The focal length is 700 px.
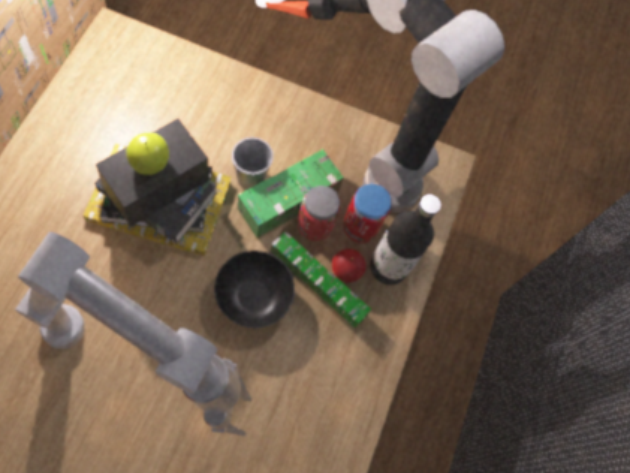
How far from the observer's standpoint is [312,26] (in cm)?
236.6

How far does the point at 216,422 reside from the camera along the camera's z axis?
3.256 ft

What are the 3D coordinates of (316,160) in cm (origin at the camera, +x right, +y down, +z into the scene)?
(0.2, -14.9, 137.8)

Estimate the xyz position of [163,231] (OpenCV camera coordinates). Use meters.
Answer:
(-0.280, -0.009, 1.281)

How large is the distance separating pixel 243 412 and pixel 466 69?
0.695 metres

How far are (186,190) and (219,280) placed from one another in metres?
0.178

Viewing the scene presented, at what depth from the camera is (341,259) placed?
1.320 metres

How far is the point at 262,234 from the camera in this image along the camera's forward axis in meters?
1.372

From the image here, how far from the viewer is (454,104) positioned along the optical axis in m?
1.108

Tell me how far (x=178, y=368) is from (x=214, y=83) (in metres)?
0.804

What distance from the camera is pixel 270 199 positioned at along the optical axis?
1.334 meters

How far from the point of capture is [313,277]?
1316 mm

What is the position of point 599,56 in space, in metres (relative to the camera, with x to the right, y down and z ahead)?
(0.986, -0.628, 2.462)

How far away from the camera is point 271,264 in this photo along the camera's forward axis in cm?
132.7

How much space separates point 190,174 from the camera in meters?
1.243

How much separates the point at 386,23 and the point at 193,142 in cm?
39.6
